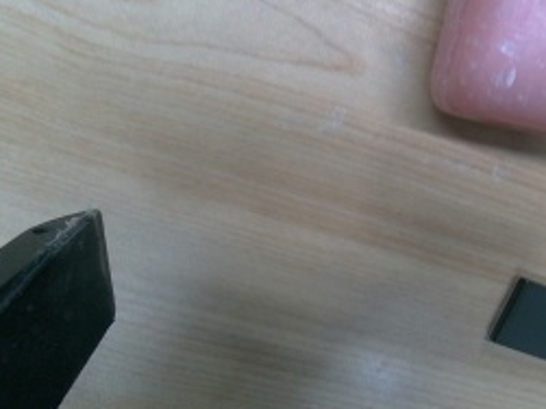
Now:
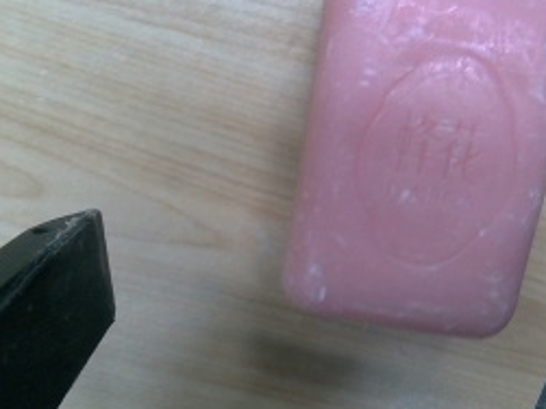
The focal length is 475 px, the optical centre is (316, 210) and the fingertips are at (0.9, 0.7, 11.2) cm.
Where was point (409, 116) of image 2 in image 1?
out of view
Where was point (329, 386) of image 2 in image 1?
[452, 237]
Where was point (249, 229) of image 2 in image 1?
[384, 51]
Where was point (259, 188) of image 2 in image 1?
[401, 4]
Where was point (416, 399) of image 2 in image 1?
[540, 253]
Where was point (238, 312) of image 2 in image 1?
[363, 148]
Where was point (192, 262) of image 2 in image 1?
[318, 87]
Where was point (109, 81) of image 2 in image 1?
out of view
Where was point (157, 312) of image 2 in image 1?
[275, 145]
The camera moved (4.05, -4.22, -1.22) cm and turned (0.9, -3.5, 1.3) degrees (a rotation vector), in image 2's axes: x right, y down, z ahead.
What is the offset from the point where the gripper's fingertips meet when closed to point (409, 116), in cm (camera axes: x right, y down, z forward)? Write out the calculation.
Match in image 1: out of view, so can't triangulate
Depth ~ 9.3 cm
Right of the camera = (x - centre x) * depth / focal length = (409 - 316) * 9.3 / 475 = 1.8 cm
Down from the camera = (y - centre y) * depth / focal length = (116 - 210) * 9.3 / 475 = -1.8 cm
From the fingertips = (right, down, depth) - fingertips = (1.8, -1.8, 9.3) - (0.9, 0.7, 11.2) = (0.9, -2.5, -1.9) cm
Would the fingertips close on that exact spot? no
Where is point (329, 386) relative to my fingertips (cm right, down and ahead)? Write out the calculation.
Match in image 1: (452, 237)
Lens distortion: small
Without the rotation = (452, 237) rotated by (-0.9, 3.5, -1.3) degrees = (485, 242)
Shift in x = 485 - 329 = 156 px
Pixels from centre = 485 - 316 = 169 px
Depth = (focal length * move right - pixels from centre * move ahead) / shift = (475 * 4.05 - 169 * (-1.22)) / 156 = (1923.75 - (-206.18)) / 156 = 2129.93 / 156 = 13.7 cm
Right of the camera = (x - centre x) * depth / focal length = (329 - 316) * 13.7 / 475 = 0.4 cm
Down from the camera = (y - centre y) * depth / focal length = (386 - 210) * 13.7 / 475 = 5.1 cm
From the fingertips = (right, down, depth) - fingertips = (0.4, 5.1, 13.7) - (0.9, 0.7, 11.2) = (-0.5, 4.4, 2.5) cm
Would the fingertips close on that exact spot? no
